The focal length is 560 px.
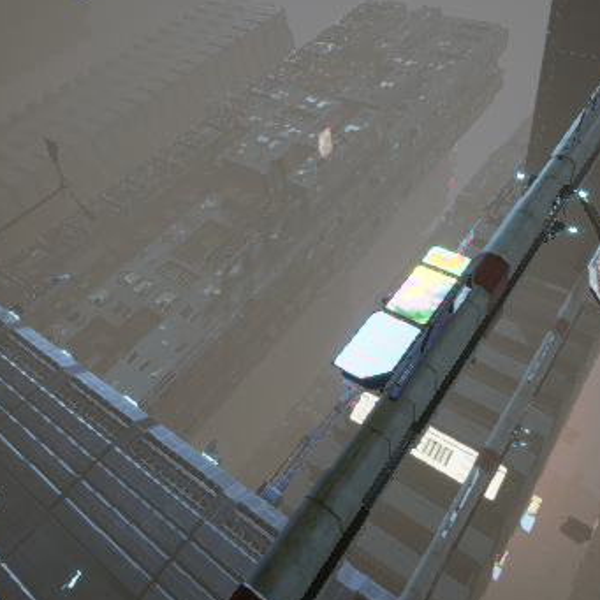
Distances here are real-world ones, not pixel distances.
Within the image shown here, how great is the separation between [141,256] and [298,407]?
27871mm

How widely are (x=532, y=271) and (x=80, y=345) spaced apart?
39598mm

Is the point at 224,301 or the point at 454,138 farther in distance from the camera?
the point at 454,138

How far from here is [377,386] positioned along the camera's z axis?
41.2 feet

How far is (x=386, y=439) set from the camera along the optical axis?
11065 millimetres

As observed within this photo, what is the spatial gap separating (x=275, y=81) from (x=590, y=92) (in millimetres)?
48378

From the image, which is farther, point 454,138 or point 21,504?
point 454,138

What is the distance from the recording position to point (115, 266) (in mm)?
56796

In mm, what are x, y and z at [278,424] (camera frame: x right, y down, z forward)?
(-2532, 15212, 70412)

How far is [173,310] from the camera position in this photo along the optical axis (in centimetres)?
5142

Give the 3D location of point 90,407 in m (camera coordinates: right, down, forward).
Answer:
(-10.46, 5.29, 28.86)

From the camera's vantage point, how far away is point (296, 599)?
1000cm

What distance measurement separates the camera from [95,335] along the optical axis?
52982 millimetres

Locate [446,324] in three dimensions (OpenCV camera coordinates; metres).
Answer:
(3.18, 0.51, 12.17)

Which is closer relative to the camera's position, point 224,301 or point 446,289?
point 446,289

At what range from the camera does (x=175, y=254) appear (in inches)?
2259

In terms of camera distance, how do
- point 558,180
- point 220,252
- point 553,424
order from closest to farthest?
1. point 558,180
2. point 553,424
3. point 220,252

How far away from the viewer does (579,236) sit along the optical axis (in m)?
38.1

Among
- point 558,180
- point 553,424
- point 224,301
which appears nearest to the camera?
point 558,180

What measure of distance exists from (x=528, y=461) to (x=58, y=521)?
86.3 feet

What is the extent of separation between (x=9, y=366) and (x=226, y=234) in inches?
1236

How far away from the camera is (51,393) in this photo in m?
29.8

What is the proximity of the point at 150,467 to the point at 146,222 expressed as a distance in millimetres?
38981
